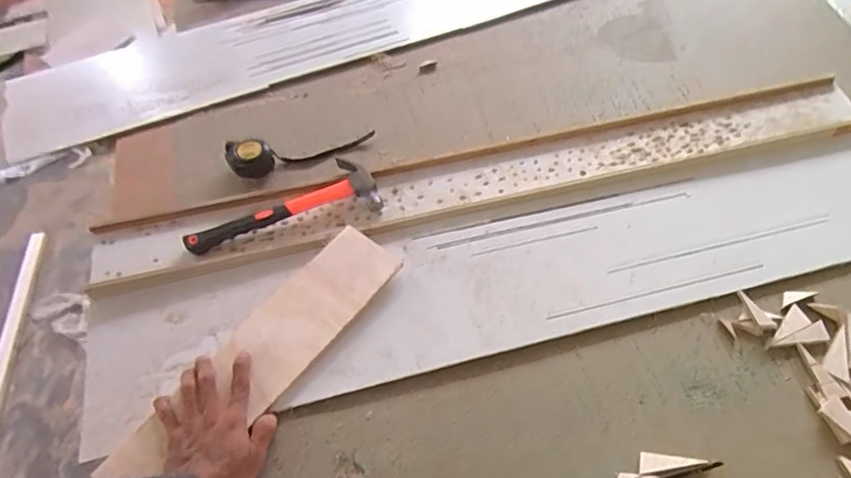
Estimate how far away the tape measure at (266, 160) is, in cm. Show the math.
Opposite edges: (224, 146), (374, 135)
Actual span across the view: about 23.1 cm
Span in pixels = sqrt((374 - 224)^2 + (146 - 135)^2) = 150 px
Focal length: about 540 px
Depth = focal length * actual span / span in pixels = 540 * 23.1 / 150 = 83.2 cm
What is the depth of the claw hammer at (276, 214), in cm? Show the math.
Opposite edges: (182, 239), (377, 189)
Actual span across the view: about 28.7 cm
Span in pixels = sqrt((377 - 182)^2 + (239 - 189)^2) = 201 px
Depth = focal length * actual span / span in pixels = 540 * 28.7 / 201 = 77.1 cm
